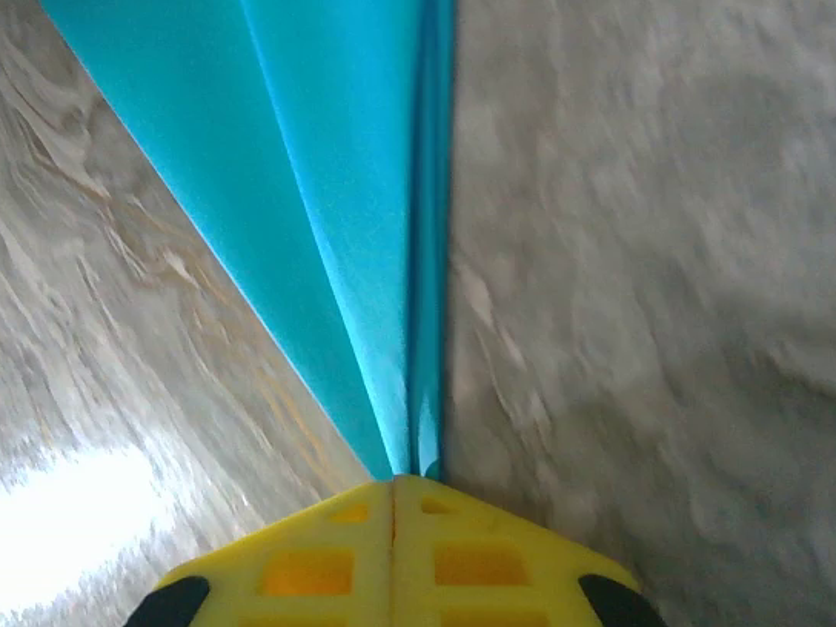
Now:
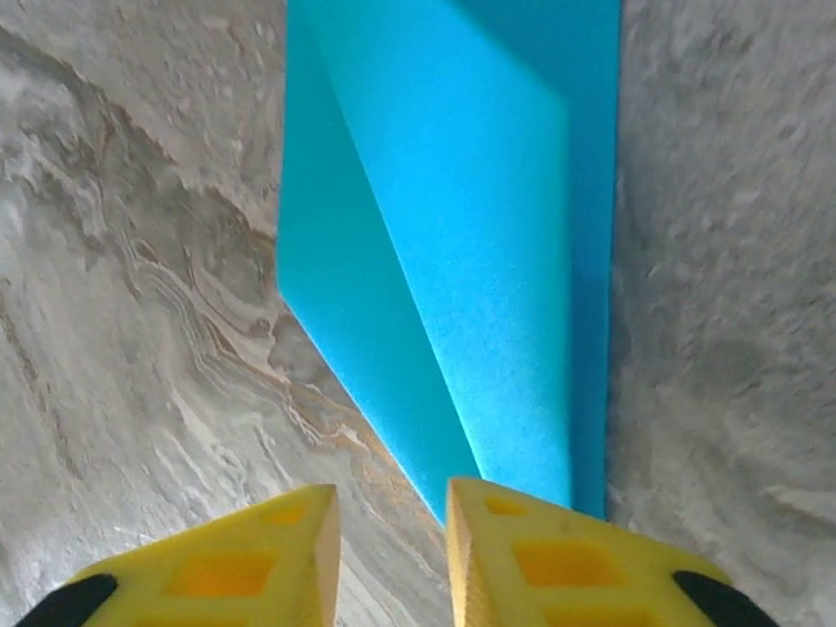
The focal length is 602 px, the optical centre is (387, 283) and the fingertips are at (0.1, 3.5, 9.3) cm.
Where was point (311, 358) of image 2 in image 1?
[129, 158]
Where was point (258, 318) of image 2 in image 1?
[70, 107]
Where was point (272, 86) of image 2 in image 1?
out of view
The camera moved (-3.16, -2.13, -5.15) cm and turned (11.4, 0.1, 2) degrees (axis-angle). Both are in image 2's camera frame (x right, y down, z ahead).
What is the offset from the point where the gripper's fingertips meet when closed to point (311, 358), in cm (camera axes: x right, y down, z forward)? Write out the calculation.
Same point in image 1: (129, 158)
Lens distortion: small
With the camera's turn undone = (129, 158) rotated by (-11.4, -0.1, -2) degrees = (131, 288)
Disparity in x = 131 - 311 = -180 px
Pixels from centre = 131 - 387 = -256 px
Depth = (focal length * move right - pixels from centre * move ahead) / disparity = (602 * (-3.16) - (-256) * (-5.15)) / (-180) = (-1902.32 - 1318.4) / (-180) = -3220.72 / (-180) = 17.9 cm
Right of the camera = (x - centre x) * depth / focal length = (311 - 387) * 17.9 / 602 = -2.3 cm
Down from the camera = (y - centre y) * depth / focal length = (358 - 283) * 17.9 / 602 = 2.2 cm
From the fingertips = (right, down, depth) - fingertips = (-2.3, 2.2, 17.9) - (0.1, 3.5, 9.3) = (-2.4, -1.3, 8.6) cm
Between the fingers? no
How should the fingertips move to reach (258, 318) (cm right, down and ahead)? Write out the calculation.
Same point in image 1: (70, 107)
Lens distortion: small
With the camera's turn undone = (70, 107) rotated by (-11.4, -0.1, -2) degrees = (76, 242)
Disparity in x = 76 - 258 = -182 px
Pixels from centre = 76 - 387 = -311 px
Depth = (focal length * move right - pixels from centre * move ahead) / disparity = (602 * (-3.16) - (-311) * (-5.15)) / (-182) = (-1902.32 - 1601.65) / (-182) = -3503.97 / (-182) = 19.3 cm
Right of the camera = (x - centre x) * depth / focal length = (258 - 387) * 19.3 / 602 = -4.1 cm
Down from the camera = (y - centre y) * depth / focal length = (318 - 283) * 19.3 / 602 = 1.1 cm
From the fingertips = (right, down, depth) - fingertips = (-4.1, 1.1, 19.3) - (0.1, 3.5, 9.3) = (-4.2, -2.4, 10.0) cm
Between the fingers? no
